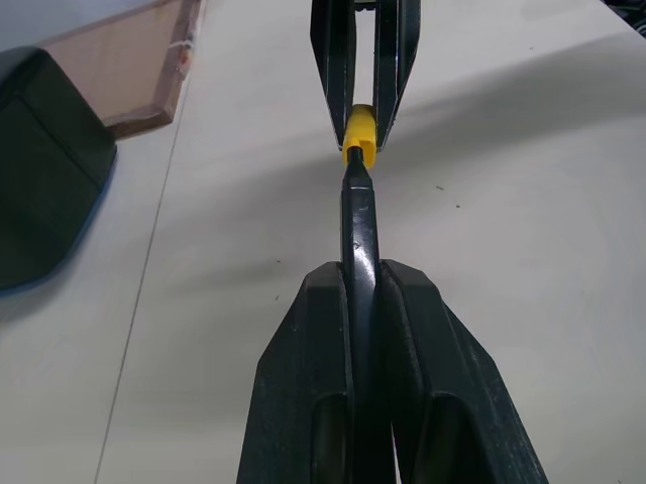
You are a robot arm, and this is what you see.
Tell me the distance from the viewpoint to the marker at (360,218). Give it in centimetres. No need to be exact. Somewhere near 10cm.
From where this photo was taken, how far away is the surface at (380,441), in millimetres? It's about 71mm away.
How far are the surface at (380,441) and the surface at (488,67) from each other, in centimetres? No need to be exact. Close to 32cm.
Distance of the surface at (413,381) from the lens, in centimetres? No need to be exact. The surface at (413,381) sits about 6cm away.
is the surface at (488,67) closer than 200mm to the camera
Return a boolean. False
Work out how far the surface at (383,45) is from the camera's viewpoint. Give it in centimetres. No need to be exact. I'd say 13cm.
